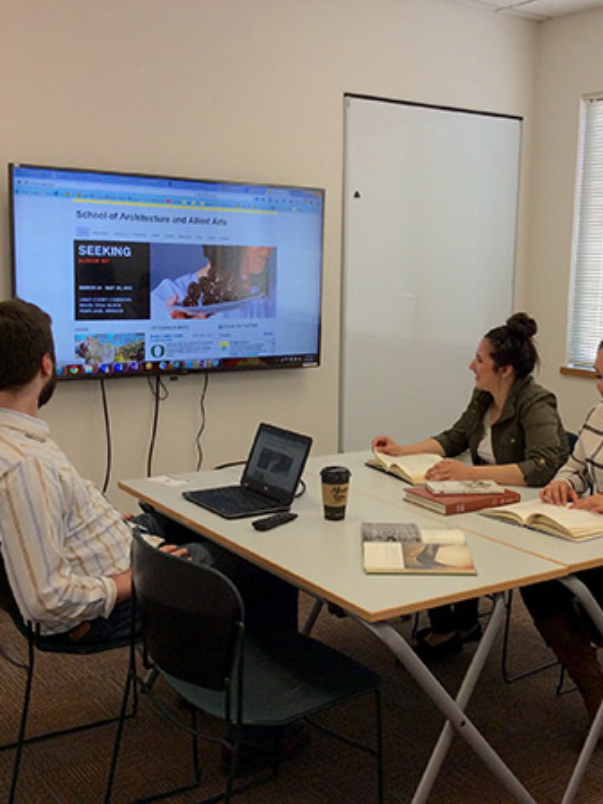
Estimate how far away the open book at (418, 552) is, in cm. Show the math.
Endpoints: (361, 547), (469, 550)
Actual span ≈ 27.0 cm
Span in pixels = √((469 − 361)² + (550 − 547)²) = 108 px
Focal length ≈ 930 px
Depth = focal length × actual span / span in pixels = 930 × 27.0 / 108 = 232.5 cm
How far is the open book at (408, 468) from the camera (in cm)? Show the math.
Endpoints: (367, 461), (437, 463)
Actual span ≈ 24.4 cm
Span in pixels = √((437 − 367)² + (463 − 461)²) = 70 px
Depth = focal length × actual span / span in pixels = 930 × 24.4 / 70 = 324.2 cm
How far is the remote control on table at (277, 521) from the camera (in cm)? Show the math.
Endpoints: (253, 529), (297, 513)
Actual span ≈ 12.7 cm
Span in pixels = √((297 − 253)² + (529 − 513)²) = 47 px
Depth = focal length × actual span / span in pixels = 930 × 12.7 / 47 = 251.3 cm
